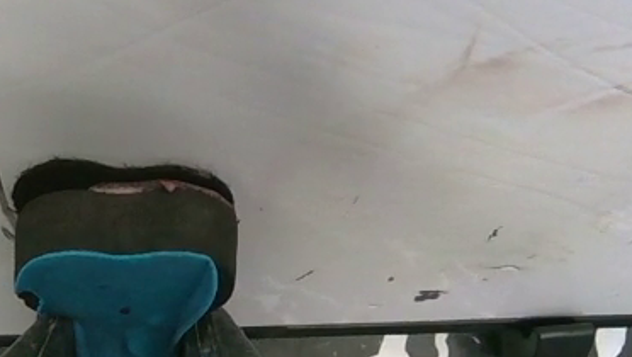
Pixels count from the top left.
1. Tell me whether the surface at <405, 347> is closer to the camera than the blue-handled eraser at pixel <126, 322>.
no
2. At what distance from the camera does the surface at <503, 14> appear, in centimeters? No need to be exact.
Looks like 11 cm.
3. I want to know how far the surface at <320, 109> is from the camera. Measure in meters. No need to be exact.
That's 0.12 m.
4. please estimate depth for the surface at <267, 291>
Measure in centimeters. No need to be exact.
The depth is 17 cm.
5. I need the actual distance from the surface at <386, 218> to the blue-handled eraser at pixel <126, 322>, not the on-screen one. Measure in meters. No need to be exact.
I'd say 0.05 m.
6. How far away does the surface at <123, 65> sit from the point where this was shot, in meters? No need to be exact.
Estimated at 0.10 m.
